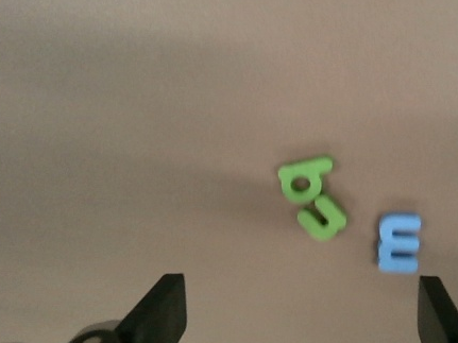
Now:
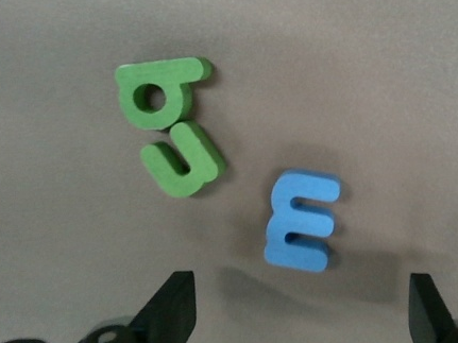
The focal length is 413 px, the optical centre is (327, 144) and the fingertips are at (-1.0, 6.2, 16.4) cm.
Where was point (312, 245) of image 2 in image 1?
[407, 257]
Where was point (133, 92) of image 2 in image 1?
[290, 183]
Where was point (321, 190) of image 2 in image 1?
[409, 224]
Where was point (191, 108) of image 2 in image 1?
[325, 185]
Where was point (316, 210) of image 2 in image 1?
[407, 236]
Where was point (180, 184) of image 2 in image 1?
[323, 232]
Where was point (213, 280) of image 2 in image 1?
[349, 286]
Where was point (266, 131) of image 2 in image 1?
[370, 192]
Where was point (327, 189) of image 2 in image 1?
[413, 223]
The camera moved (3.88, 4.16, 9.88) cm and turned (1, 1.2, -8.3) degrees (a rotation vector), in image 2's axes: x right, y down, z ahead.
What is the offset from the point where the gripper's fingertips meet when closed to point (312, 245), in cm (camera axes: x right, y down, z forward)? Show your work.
Match in image 1: (407, 257)
Lens distortion: small
With the camera's turn undone = (407, 257) rotated by (-1, -1.2, 8.3) degrees = (381, 274)
Parallax in x = 381 - 312 = 69 px
Pixels from centre = 381 - 327 = 54 px
Depth = (focal length × move right - pixels from centre × move ahead) / parallax = (413 × 3.88 - 54 × 9.88) / 69 = (1602.44 - 533.52) / 69 = 1068.92 / 69 = 15.5 cm
Right of the camera = (x - centre x) × depth / focal length = (312 - 327) × 15.5 / 413 = -0.6 cm
Down from the camera = (y - centre y) × depth / focal length = (245 - 144) × 15.5 / 413 = 3.8 cm
From the fingertips = (right, down, depth) - fingertips = (-0.6, 3.8, 15.5) - (-1.0, 6.2, 16.4) = (0.4, -2.4, -0.9) cm
Between the fingers? no
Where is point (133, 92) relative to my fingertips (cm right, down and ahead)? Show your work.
Match in image 1: (290, 183)
Lens distortion: small
With the camera's turn undone = (290, 183) rotated by (-1, -1.2, 8.3) degrees = (275, 184)
Parallax in x = 275 - 133 = 142 px
Pixels from centre = 275 - 327 = -52 px
Depth = (focal length × move right - pixels from centre × move ahead) / parallax = (413 × 3.88 - (-52) × 9.88) / 142 = (1602.44 - (-513.76)) / 142 = 2116.2 / 142 = 14.9 cm
Right of the camera = (x - centre x) × depth / focal length = (133 - 327) × 14.9 / 413 = -7.0 cm
Down from the camera = (y - centre y) × depth / focal length = (92 - 144) × 14.9 / 413 = -1.9 cm
From the fingertips = (right, down, depth) - fingertips = (-7.0, -1.9, 14.9) - (-1.0, 6.2, 16.4) = (-6.0, -8.1, -1.5) cm
Between the fingers? no
